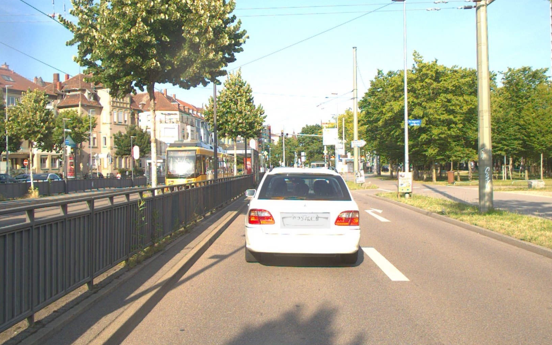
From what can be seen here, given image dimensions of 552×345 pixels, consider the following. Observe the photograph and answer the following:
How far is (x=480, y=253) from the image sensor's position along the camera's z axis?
974 centimetres

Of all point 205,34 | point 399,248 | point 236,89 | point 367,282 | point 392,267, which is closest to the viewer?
point 367,282

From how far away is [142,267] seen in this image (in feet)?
24.3

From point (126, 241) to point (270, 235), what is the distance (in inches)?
75.7

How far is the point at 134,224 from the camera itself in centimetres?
767

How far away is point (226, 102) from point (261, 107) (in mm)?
2118

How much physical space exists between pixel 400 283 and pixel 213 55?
19.3 feet

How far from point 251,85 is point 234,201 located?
949cm

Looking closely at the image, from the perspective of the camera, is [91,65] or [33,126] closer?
[91,65]

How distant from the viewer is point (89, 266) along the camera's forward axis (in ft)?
19.3

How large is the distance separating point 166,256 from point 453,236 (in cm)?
660

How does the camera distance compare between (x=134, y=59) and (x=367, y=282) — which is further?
(x=134, y=59)

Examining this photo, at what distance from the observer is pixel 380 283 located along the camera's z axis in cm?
728

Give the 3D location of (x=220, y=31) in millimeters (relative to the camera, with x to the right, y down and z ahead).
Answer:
(-1134, -2757, 11232)

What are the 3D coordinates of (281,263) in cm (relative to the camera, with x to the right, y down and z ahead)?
(8, 136, 866)

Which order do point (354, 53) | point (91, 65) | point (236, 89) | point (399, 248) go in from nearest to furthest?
point (399, 248), point (91, 65), point (236, 89), point (354, 53)

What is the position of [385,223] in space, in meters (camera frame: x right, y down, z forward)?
(2.98, 1.31, 14.78)

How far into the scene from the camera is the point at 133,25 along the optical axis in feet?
35.1

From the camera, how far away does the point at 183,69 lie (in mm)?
11559

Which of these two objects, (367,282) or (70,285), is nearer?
(70,285)

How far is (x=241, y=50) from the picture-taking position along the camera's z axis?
11.9 m

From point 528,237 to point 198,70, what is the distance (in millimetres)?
7210

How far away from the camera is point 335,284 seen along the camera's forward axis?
7.12 metres
